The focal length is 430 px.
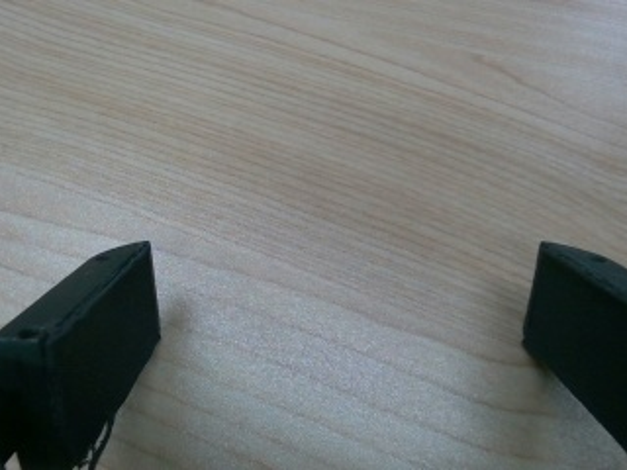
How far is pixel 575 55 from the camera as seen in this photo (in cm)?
14.6

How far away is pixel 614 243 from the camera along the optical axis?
0.112m

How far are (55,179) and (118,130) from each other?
2.3 cm

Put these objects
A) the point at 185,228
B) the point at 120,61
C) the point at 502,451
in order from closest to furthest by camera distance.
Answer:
the point at 502,451, the point at 185,228, the point at 120,61

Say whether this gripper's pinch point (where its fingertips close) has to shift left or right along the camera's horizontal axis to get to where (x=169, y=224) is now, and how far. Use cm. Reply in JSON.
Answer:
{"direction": "left", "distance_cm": 4.5}

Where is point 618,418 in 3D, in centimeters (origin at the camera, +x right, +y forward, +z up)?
(4.7, 6.6, -2.8)

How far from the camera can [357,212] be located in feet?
0.379

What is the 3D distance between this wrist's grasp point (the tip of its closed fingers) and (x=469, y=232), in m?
0.035

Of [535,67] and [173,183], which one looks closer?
[173,183]

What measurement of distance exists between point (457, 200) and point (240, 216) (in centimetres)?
6.0

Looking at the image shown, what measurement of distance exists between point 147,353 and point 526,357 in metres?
0.084

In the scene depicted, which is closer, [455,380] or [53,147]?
[455,380]

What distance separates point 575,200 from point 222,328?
0.101 m

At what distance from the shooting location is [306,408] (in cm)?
9.2

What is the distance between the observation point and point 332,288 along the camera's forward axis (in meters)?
0.105

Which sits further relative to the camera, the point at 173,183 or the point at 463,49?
the point at 463,49

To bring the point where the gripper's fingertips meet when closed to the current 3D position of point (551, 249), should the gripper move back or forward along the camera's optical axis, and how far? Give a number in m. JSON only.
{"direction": "back", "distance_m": 0.033}

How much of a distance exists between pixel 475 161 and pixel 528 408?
2.63 inches

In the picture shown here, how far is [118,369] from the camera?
7.0 centimetres

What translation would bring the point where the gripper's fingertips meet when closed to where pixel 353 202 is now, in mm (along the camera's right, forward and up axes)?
(4, 4, 15)

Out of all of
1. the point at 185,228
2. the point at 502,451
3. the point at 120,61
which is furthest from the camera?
the point at 120,61

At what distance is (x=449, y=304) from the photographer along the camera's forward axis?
0.104 meters

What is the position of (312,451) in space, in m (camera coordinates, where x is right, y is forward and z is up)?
(0.000, 0.088, -0.045)

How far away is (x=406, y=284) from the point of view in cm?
10.6

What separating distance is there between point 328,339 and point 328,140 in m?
0.060

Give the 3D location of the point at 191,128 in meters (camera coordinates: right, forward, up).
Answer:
(-0.037, 0.128, 0.032)

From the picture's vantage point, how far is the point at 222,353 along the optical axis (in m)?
0.097
